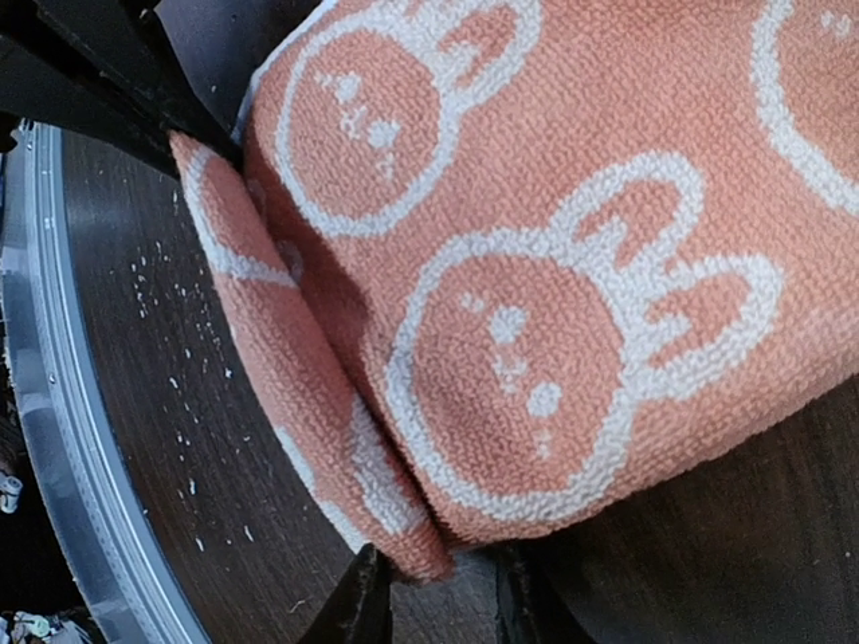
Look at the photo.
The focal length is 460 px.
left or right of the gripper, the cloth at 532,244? right
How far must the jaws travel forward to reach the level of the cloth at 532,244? around 0.9 centimeters
